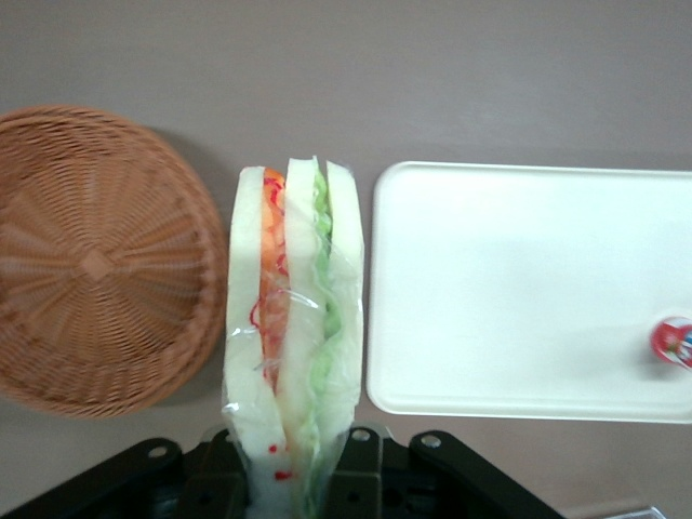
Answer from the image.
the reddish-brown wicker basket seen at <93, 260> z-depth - 426 mm.
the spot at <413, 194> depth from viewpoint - 424 mm.
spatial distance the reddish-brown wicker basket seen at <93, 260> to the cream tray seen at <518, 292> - 440 mm.
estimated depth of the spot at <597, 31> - 401 mm.
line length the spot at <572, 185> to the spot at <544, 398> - 230 mm.
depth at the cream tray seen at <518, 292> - 439 mm.
